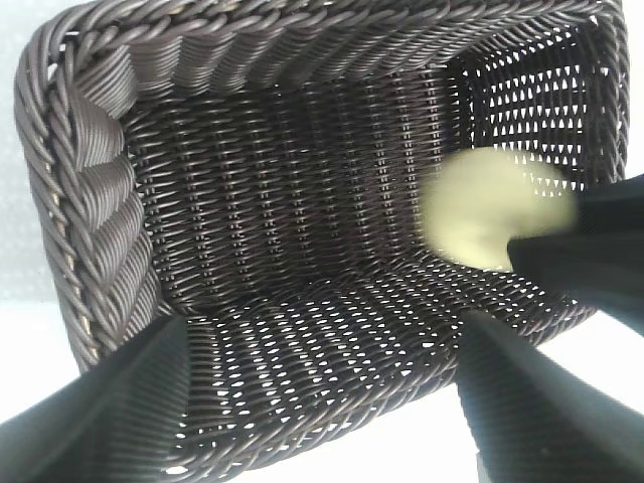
How much extra depth does pixel (590, 134) have over pixel (63, 87), in centimeters? 12.2 cm
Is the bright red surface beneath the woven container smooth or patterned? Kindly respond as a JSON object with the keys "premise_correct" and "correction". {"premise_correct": false, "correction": "The surface beneath the woven container is white or very pale, not bright red."}
Are the camera and the basket at (91, 201) more than 30 cm apart? Answer yes or no. no
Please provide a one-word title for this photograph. Wickerwork
Distance from pixel (365, 42) to pixel (547, 62), in centimeters? 12.3 cm
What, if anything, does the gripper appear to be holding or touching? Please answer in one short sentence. The gripper appears to be holding a pale yellow, rounded object.
